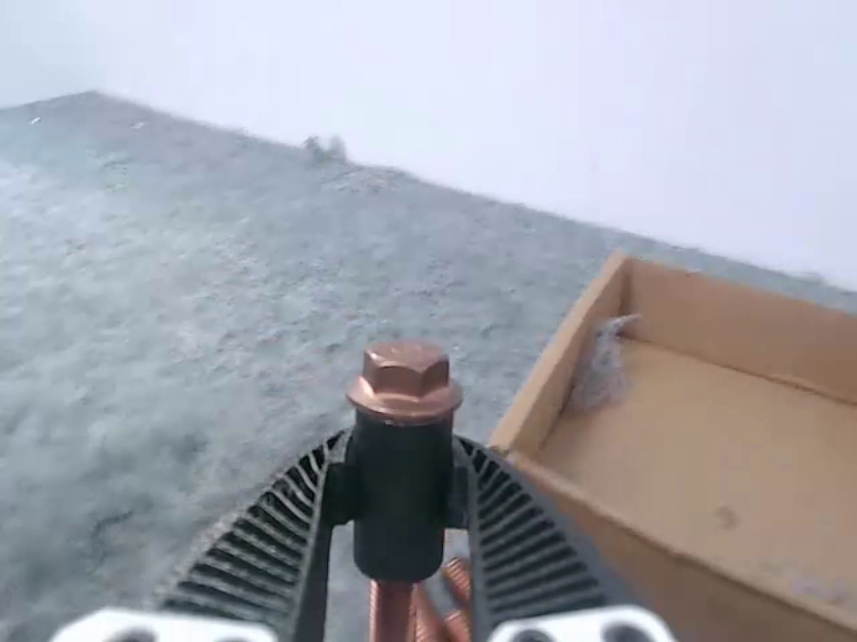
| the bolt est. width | 19 millimeters. |
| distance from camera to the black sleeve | 116 millimeters. |
